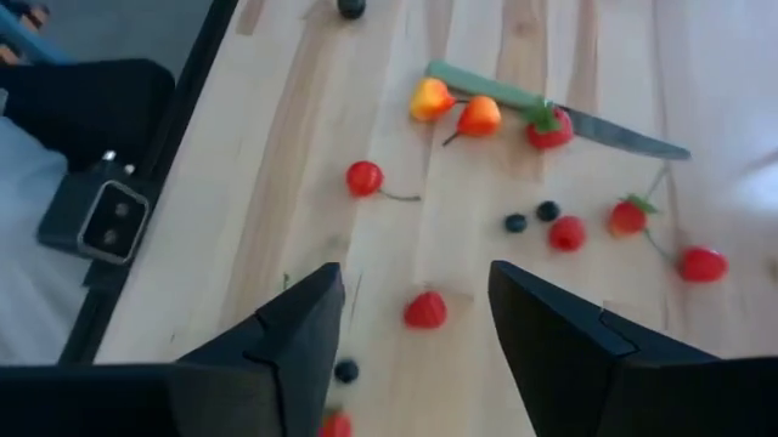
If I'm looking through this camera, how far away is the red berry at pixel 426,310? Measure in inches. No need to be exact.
Somewhere near 10 inches.
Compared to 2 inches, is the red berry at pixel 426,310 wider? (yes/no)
no
